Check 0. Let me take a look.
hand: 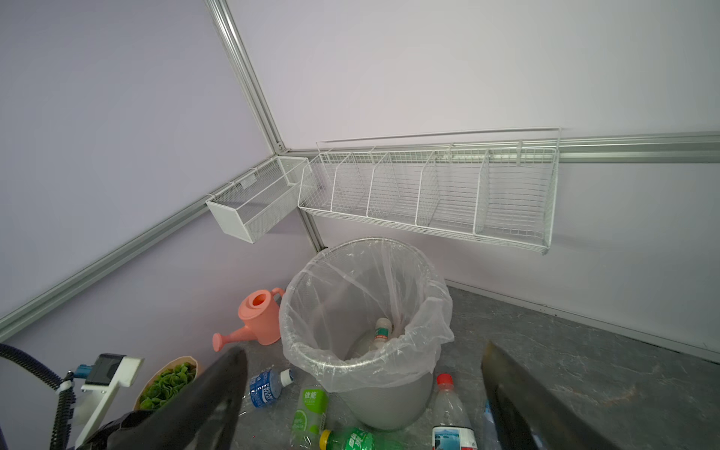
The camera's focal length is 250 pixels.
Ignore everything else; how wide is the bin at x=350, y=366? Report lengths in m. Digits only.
0.276

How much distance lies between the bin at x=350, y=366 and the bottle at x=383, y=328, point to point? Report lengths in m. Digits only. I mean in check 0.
0.281

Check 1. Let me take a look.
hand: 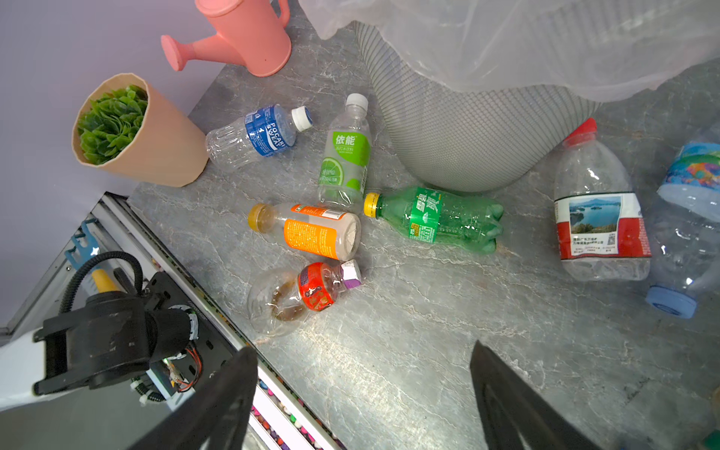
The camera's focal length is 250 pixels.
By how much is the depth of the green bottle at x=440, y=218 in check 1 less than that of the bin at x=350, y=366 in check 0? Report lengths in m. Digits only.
0.056

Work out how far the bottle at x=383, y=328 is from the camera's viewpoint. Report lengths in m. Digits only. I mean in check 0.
0.607

